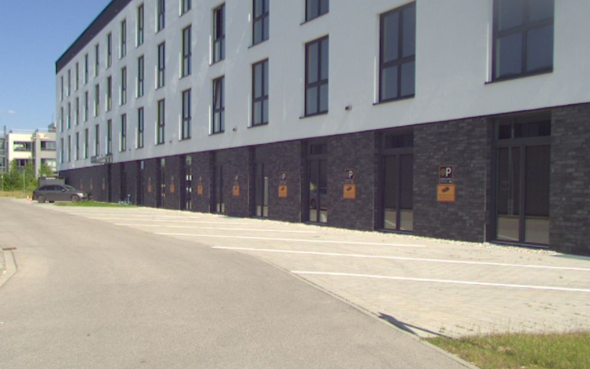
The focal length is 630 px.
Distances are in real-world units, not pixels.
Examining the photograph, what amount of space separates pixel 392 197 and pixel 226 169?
414 inches

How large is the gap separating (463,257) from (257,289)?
514 cm

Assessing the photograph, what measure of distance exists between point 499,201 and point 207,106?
55.4 feet

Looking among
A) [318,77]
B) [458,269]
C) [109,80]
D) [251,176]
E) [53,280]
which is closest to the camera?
[53,280]

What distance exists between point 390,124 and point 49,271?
35.9 ft

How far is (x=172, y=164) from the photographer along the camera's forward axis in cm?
3318

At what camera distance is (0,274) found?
9087 millimetres

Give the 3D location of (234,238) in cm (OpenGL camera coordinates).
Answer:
(-155, -135, -1584)

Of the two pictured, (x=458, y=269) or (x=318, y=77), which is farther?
(x=318, y=77)

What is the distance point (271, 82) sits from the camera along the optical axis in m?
23.7

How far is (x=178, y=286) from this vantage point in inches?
333

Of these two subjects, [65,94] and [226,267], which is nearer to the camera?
[226,267]

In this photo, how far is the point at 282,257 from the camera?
39.0 ft

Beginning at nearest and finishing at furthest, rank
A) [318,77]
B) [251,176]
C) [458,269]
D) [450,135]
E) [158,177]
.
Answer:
[458,269] < [450,135] < [318,77] < [251,176] < [158,177]

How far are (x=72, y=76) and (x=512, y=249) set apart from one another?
171 feet

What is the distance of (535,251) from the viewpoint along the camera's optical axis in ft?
42.9

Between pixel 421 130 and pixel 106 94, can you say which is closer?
pixel 421 130

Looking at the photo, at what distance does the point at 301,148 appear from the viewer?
72.6ft

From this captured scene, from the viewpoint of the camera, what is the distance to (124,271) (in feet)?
32.0

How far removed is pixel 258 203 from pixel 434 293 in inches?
673

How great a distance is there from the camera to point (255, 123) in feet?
82.4

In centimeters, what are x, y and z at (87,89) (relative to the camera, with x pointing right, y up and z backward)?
(-1749, 784, -5146)

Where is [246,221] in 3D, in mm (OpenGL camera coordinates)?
(-1830, -1344, -23010)
